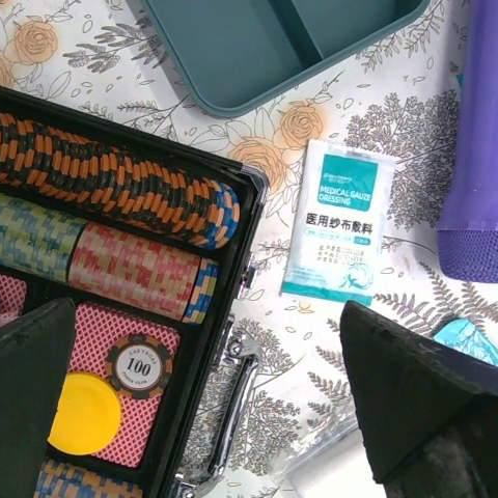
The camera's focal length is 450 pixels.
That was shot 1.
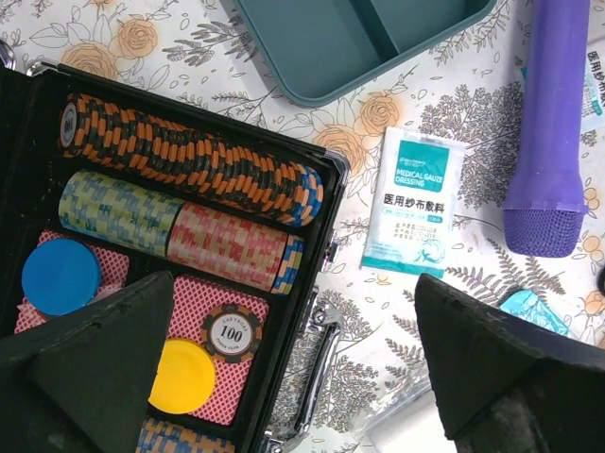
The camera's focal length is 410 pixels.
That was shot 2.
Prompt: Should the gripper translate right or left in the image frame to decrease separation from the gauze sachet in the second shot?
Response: right

